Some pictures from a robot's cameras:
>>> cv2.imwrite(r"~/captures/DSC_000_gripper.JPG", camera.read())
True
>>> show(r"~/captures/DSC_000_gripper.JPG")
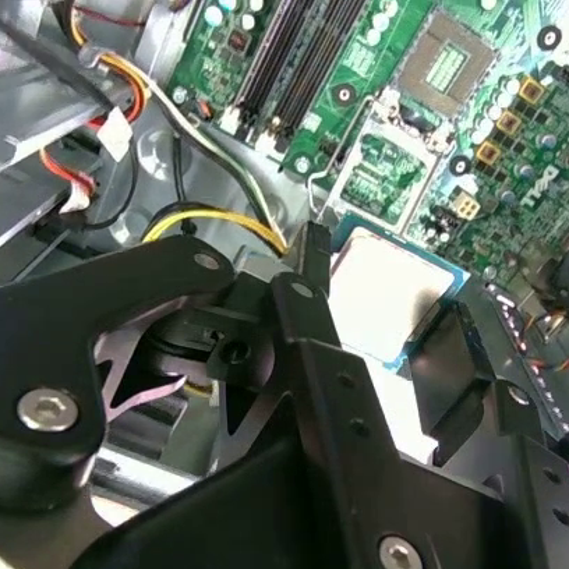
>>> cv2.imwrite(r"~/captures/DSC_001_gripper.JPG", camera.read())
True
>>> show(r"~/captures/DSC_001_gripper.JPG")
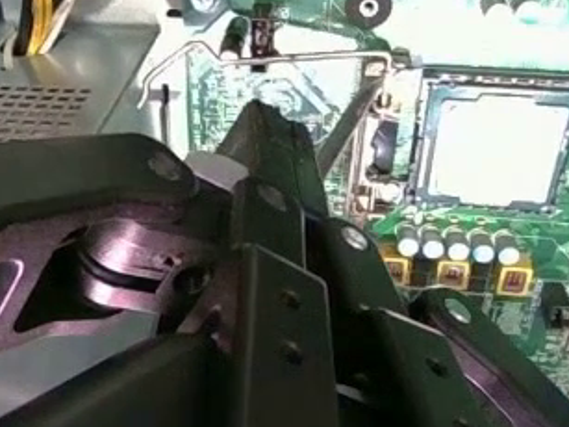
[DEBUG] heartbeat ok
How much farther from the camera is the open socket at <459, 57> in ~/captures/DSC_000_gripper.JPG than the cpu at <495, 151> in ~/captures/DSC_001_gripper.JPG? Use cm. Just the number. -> 7.5
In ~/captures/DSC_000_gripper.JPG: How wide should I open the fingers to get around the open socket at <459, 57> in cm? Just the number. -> 3.8
